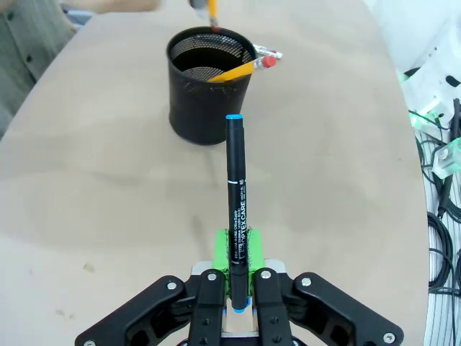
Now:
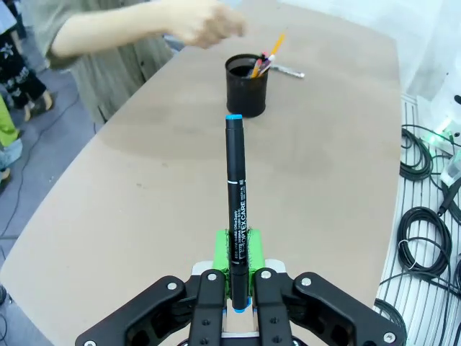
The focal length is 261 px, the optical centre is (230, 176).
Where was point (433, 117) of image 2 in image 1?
[418, 96]
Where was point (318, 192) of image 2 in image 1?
[349, 263]
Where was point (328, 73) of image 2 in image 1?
[312, 48]
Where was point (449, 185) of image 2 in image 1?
[442, 178]
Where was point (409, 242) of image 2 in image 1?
hidden
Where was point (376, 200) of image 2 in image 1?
[411, 248]
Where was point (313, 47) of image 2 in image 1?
[280, 10]
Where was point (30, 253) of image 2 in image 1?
out of view
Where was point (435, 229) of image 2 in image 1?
[435, 234]
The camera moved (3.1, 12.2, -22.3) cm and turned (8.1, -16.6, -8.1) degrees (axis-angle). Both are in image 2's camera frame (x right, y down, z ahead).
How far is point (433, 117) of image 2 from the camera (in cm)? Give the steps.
Match in image 1: (418, 96)
Lens distortion: too large to triangulate
Estimated depth: about 62.7 cm
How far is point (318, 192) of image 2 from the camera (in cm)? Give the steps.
Match in image 1: (349, 263)
Lens distortion: too large to triangulate
Estimated depth: about 41.4 cm
